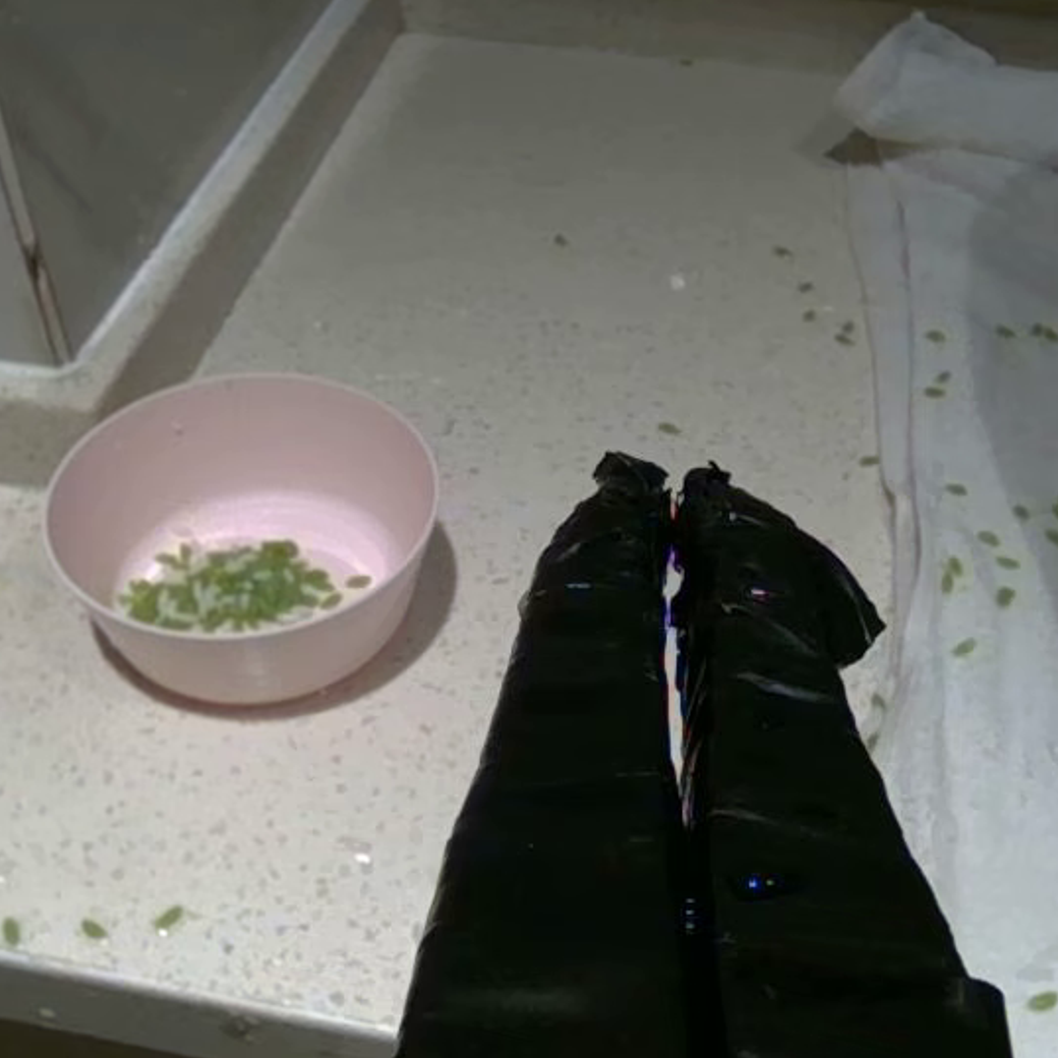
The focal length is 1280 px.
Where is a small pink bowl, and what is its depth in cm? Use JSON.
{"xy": [248, 455], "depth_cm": 44.2}
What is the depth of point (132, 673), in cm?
40.7
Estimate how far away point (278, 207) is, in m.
0.583
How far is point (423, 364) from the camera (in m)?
0.523
